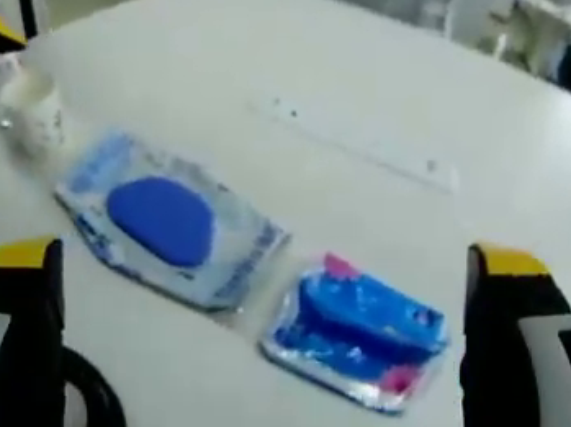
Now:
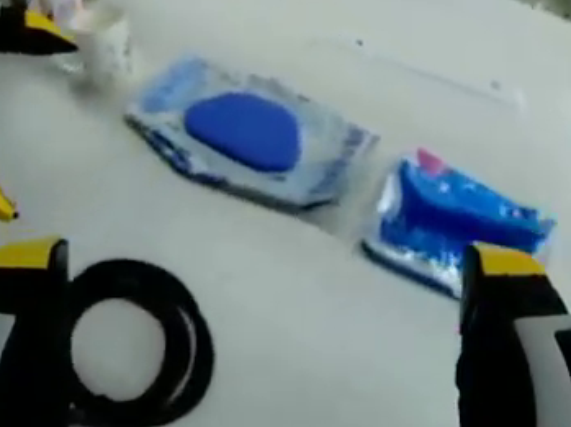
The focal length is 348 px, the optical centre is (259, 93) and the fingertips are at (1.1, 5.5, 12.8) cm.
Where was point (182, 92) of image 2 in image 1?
[107, 172]
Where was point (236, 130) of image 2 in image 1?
[153, 220]
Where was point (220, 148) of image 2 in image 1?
[138, 237]
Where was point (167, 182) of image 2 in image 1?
[90, 267]
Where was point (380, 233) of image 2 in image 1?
[277, 338]
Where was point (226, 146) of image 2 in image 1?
[143, 237]
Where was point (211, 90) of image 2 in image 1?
[135, 173]
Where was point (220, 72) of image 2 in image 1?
[145, 152]
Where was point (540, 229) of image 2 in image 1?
[436, 346]
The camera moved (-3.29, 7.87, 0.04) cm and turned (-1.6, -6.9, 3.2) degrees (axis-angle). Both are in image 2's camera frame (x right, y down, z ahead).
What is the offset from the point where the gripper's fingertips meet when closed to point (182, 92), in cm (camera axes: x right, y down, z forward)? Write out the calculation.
In image 1: (107, 172)
Lens distortion: too large to triangulate
Depth ≈ 33.7 cm
Right of the camera = (x − centre x) × depth / focal length = (182 − 259) × 33.7 / 348 = -7.5 cm
Down from the camera = (y − centre y) × depth / focal length = (92 − 93) × 33.7 / 348 = -0.1 cm
Offset = (right, down, depth) − fingertips = (-7.5, -0.1, 33.7) − (1.1, 5.5, 12.8) = (-8.6, -5.6, 20.9) cm
Between the fingers? no
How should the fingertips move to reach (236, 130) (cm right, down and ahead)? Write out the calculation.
In image 1: (153, 220)
Lens distortion: too large to triangulate
Depth ≈ 29.5 cm
Right of the camera = (x − centre x) × depth / focal length = (236 − 259) × 29.5 / 348 = -1.9 cm
Down from the camera = (y − centre y) × depth / focal length = (130 − 93) × 29.5 / 348 = 3.1 cm
Offset = (right, down, depth) − fingertips = (-1.9, 3.1, 29.5) − (1.1, 5.5, 12.8) = (-3.0, -2.4, 16.7) cm
Between the fingers? no
